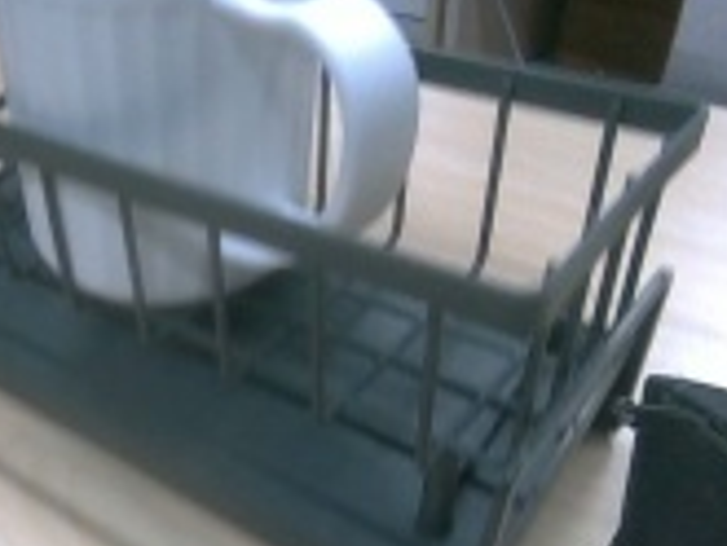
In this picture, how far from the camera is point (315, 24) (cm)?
19.7 centimetres
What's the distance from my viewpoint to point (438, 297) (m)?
0.185 metres
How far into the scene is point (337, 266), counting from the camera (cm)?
19.4 centimetres
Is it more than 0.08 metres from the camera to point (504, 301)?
yes
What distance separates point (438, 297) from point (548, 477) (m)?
0.090 metres
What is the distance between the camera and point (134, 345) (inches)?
11.3 inches
